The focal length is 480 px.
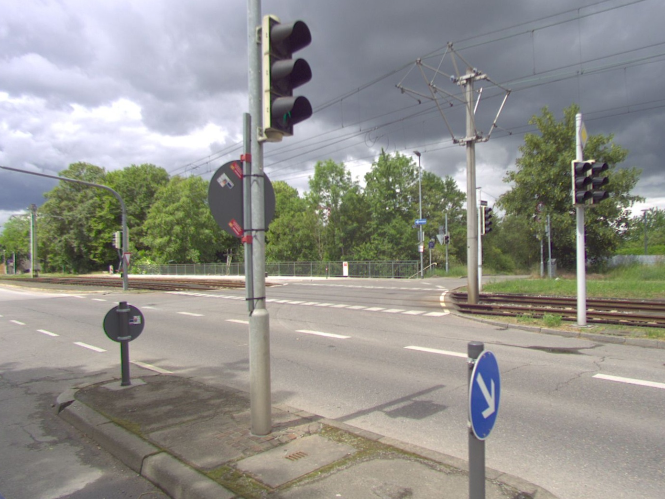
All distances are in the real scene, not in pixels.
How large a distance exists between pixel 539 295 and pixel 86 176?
79.9 meters

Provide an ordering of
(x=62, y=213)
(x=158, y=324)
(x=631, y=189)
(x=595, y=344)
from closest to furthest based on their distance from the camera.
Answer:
(x=595, y=344), (x=158, y=324), (x=631, y=189), (x=62, y=213)

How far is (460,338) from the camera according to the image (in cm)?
938

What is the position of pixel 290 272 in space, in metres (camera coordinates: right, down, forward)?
(-3.93, 2.15, 46.07)

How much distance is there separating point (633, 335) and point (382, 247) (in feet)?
94.4

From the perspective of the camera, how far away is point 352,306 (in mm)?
15866

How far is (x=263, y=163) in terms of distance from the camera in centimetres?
379

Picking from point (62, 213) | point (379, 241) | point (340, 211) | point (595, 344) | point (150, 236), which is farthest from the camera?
point (62, 213)

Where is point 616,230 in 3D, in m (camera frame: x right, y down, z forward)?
(14.71, -0.95, 23.77)

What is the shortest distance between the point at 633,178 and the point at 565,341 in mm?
21384

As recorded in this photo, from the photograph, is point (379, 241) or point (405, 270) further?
point (379, 241)

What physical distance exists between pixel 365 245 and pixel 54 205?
5900 cm

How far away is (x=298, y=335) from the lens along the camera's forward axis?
421 inches

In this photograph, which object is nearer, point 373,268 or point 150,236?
point 373,268

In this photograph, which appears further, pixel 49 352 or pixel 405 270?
pixel 405 270

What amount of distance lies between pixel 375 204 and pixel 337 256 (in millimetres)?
6241

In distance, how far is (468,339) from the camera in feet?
30.3

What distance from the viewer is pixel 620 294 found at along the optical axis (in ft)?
52.6

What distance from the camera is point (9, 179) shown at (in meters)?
22.4

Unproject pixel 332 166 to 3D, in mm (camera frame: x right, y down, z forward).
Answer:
(101, -6491, 38645)

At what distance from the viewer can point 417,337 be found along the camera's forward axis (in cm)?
966

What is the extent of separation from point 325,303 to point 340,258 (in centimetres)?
2282

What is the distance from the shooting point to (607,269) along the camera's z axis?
2489 centimetres
